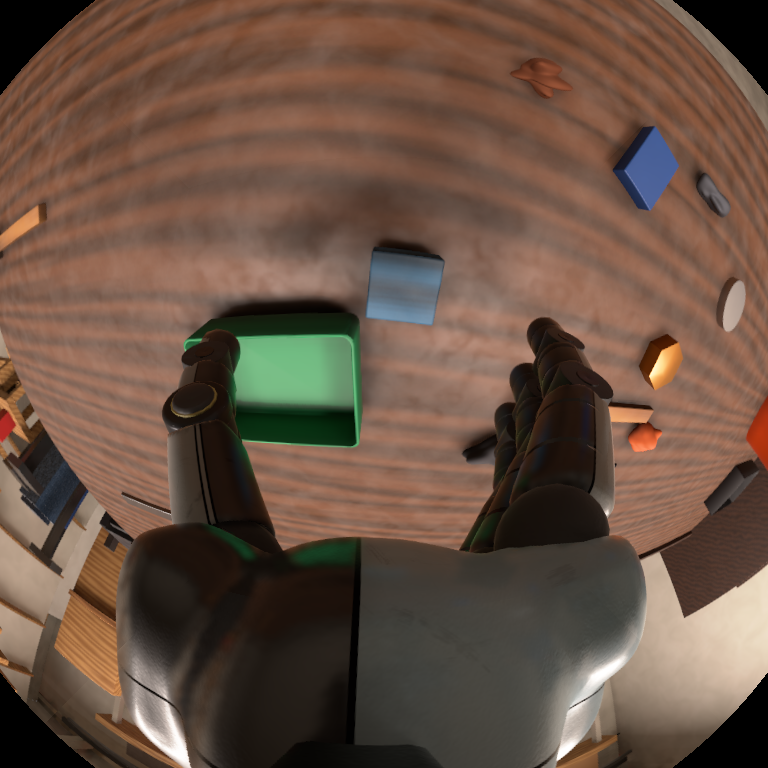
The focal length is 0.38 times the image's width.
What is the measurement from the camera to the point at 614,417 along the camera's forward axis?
33.1 cm

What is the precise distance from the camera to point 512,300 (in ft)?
0.855

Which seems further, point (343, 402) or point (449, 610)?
point (343, 402)

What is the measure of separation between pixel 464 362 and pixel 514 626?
29.4 centimetres

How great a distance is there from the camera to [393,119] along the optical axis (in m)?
0.169

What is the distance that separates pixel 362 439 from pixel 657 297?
0.437m

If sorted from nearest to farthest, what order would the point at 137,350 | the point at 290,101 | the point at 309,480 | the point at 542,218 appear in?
the point at 290,101 < the point at 542,218 < the point at 137,350 < the point at 309,480

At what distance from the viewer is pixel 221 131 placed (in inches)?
6.42

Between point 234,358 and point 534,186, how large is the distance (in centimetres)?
27.8

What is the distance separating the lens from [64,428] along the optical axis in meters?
0.411

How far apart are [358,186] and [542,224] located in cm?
17.2

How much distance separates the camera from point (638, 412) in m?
0.326

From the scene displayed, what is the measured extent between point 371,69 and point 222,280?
0.248 meters

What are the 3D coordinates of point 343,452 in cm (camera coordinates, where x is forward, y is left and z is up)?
(38.4, 5.5, -9.3)

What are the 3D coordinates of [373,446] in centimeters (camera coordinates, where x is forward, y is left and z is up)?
(37.6, 1.4, -8.2)

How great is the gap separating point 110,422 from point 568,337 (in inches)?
26.62

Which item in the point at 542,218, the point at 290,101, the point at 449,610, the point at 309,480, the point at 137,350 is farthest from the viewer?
the point at 309,480

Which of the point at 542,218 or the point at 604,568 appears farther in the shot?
the point at 542,218

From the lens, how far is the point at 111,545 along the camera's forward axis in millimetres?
1154

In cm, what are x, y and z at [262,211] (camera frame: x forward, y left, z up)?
(21.4, 11.0, 15.6)

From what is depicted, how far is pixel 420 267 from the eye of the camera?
0.723ft

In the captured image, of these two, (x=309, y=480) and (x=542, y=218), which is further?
(x=309, y=480)

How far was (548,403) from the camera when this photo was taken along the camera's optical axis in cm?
7.9
